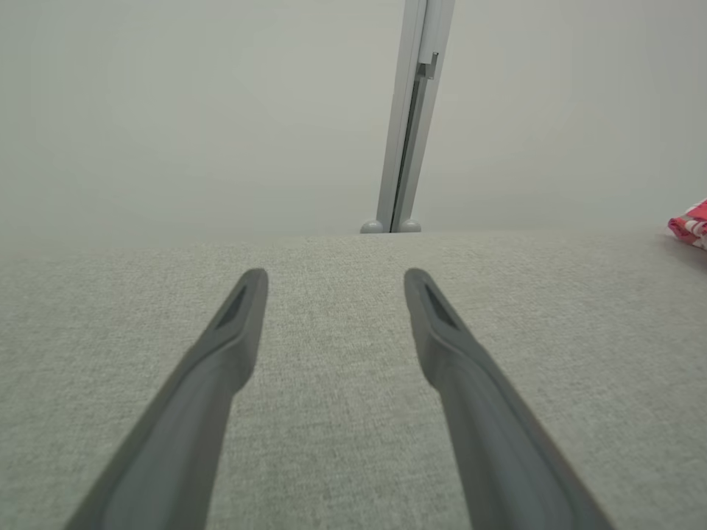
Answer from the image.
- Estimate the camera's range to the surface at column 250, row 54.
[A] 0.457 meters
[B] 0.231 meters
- A
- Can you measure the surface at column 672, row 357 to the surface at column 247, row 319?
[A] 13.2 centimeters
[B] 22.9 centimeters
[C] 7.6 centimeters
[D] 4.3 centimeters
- B
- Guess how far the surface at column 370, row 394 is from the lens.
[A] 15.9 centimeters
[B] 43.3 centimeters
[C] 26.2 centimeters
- A
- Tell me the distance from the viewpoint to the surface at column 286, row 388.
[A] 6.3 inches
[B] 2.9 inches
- A
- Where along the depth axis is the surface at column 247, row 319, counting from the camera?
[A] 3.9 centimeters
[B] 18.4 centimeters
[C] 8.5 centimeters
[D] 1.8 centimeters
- C
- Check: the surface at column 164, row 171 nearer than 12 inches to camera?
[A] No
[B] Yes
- A
